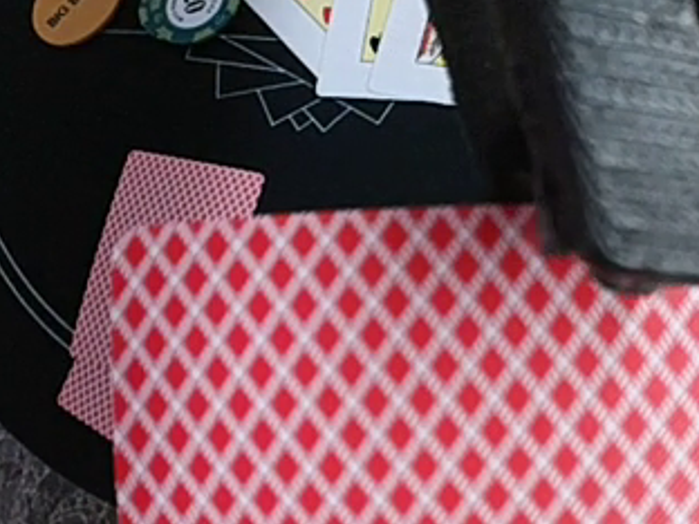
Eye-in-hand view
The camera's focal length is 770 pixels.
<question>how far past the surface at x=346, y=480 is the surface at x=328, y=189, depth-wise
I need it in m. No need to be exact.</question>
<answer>roughly 0.23 m</answer>
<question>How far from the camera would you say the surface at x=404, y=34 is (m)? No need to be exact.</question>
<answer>roughly 0.30 m</answer>
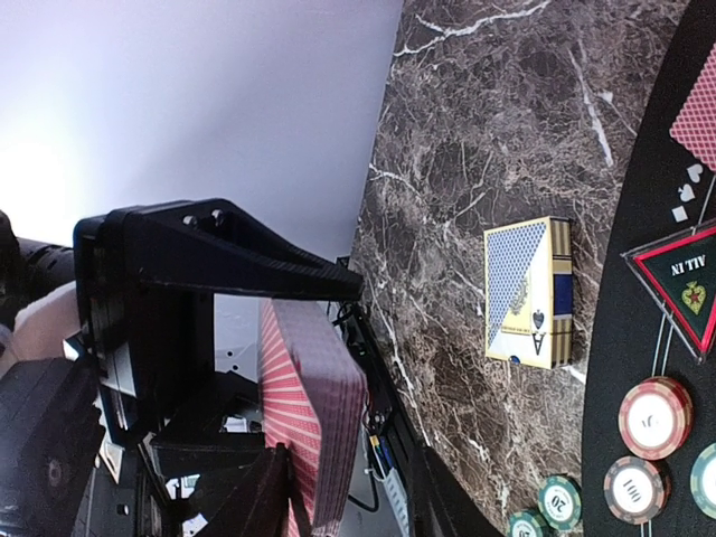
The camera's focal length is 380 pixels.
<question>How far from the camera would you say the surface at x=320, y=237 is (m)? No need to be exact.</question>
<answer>roughly 0.63 m</answer>
